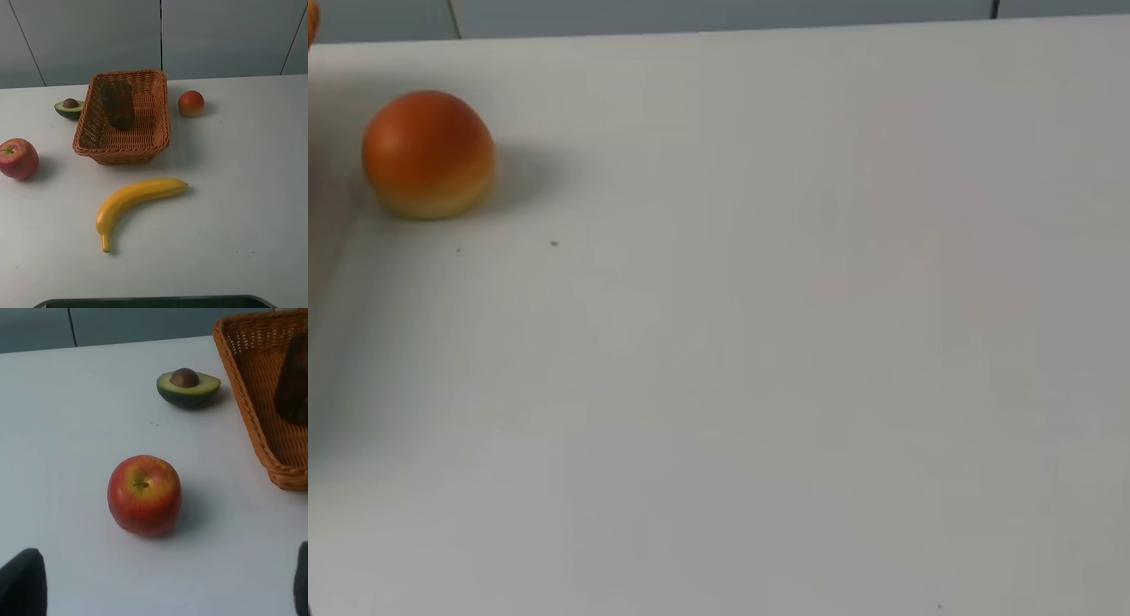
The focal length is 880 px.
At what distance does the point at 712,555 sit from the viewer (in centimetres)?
36.0

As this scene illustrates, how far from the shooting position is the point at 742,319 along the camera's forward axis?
0.439 meters

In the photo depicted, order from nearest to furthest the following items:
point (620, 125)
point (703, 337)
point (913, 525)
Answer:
1. point (913, 525)
2. point (703, 337)
3. point (620, 125)

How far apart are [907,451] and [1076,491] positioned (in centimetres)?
7.0

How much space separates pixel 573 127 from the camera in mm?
556

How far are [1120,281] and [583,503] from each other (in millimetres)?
284

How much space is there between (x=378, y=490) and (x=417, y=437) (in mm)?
29

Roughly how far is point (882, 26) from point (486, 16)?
0.340 meters

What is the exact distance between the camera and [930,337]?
0.428 meters

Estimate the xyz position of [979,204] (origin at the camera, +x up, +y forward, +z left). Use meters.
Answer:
(0.057, 0.489, -0.143)

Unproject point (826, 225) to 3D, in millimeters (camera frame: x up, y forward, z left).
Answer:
(45, 483, -59)

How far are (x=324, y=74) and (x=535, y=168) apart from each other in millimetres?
197

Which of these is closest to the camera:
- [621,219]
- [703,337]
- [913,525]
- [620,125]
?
[913,525]

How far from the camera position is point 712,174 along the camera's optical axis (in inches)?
20.32

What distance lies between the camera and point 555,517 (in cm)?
37.3

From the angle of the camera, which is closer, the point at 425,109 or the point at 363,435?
the point at 363,435

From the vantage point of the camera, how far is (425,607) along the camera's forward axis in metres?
0.352

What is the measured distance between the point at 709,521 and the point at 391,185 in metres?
0.258

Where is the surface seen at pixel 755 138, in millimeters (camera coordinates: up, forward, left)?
(104, 538, -22)

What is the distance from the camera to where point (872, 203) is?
19.48 inches

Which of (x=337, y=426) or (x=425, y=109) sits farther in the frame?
(x=425, y=109)

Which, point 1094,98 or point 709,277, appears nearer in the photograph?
point 709,277

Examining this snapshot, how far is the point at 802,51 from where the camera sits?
23.69 inches
